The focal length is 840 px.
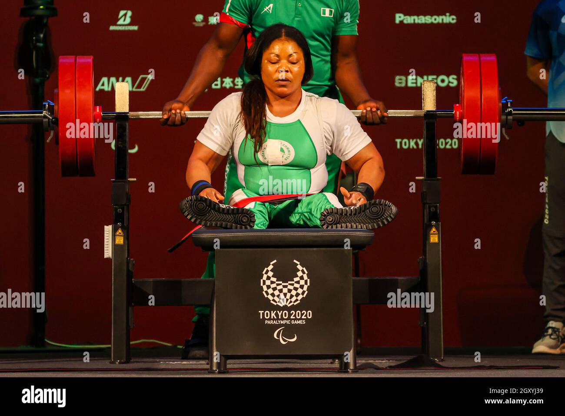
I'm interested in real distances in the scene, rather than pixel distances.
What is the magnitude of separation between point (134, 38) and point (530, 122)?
2.33 m

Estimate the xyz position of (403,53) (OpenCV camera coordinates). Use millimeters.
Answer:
(696, -886, 4840)

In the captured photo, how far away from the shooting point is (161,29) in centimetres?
486

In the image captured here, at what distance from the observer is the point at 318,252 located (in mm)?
2793

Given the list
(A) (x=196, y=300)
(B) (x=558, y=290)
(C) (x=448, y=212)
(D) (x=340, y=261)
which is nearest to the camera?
(D) (x=340, y=261)

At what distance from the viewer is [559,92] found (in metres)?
4.05

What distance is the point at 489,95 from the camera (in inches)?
132

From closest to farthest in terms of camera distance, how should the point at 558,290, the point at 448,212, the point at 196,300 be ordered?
the point at 196,300 < the point at 558,290 < the point at 448,212

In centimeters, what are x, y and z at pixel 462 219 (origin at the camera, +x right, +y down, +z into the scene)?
(103, 6, 485)

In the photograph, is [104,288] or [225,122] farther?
[104,288]

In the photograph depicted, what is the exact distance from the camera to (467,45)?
190 inches

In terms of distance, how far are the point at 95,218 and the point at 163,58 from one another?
100 cm

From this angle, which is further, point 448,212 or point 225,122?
point 448,212

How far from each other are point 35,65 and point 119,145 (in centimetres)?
158

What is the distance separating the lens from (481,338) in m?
4.91

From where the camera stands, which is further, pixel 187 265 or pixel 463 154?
pixel 187 265

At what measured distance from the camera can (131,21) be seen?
4.85 m

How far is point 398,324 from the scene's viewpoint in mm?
4941

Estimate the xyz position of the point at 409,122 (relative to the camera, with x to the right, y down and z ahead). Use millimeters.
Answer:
(732, -492, 4863)

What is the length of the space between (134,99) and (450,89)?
5.95 ft

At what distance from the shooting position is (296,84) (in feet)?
11.1

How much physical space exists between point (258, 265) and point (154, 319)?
2.26 m

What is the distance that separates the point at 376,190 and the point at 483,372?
0.93 meters
